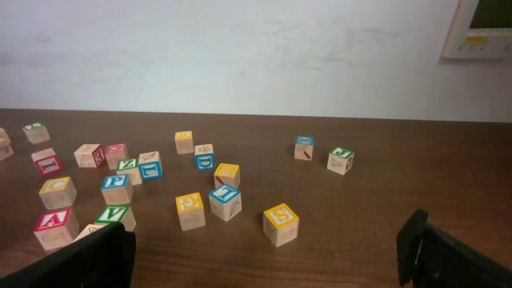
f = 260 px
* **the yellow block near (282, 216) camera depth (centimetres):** 30
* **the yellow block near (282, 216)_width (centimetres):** 3
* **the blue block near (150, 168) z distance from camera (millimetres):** 409
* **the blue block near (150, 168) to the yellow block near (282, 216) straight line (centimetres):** 23
